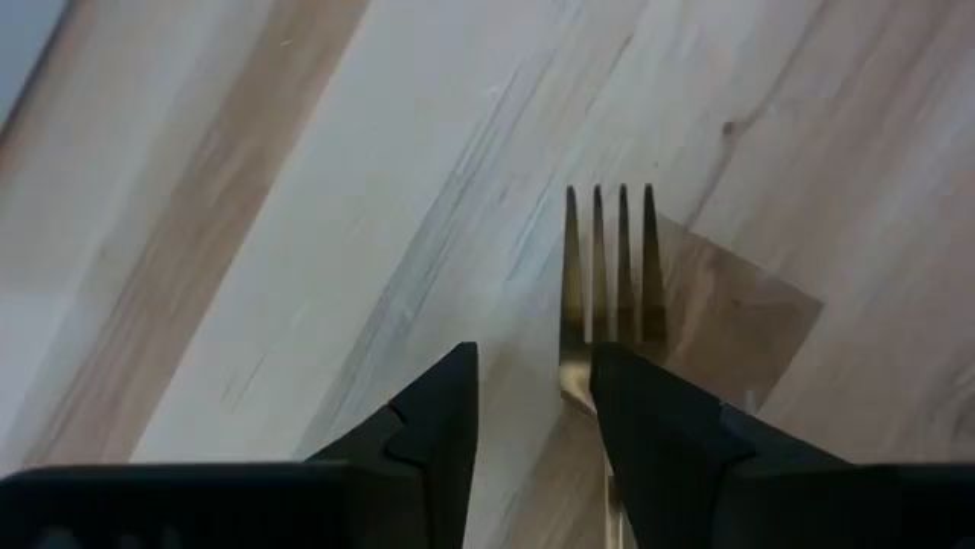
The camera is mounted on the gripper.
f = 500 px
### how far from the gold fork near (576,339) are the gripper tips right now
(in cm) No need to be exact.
1

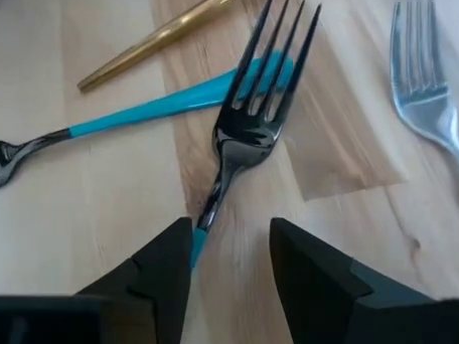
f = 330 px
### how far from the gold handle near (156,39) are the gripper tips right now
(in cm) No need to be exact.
9

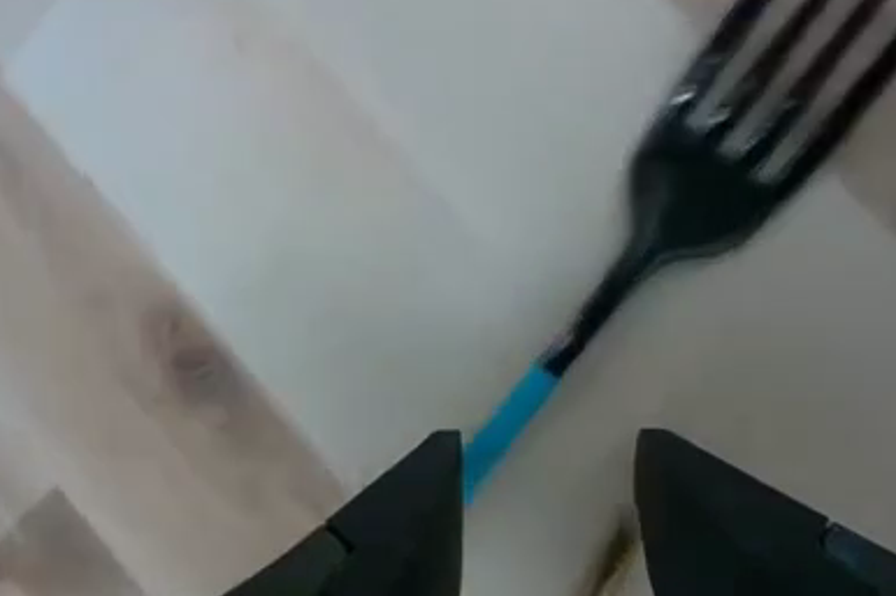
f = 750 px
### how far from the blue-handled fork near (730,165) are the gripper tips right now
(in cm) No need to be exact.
5

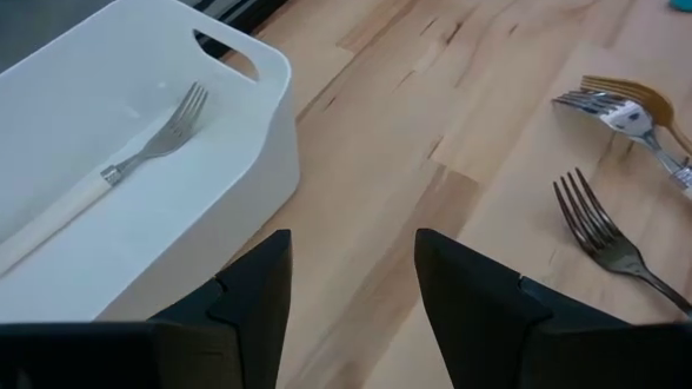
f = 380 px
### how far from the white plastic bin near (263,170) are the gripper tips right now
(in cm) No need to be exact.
9

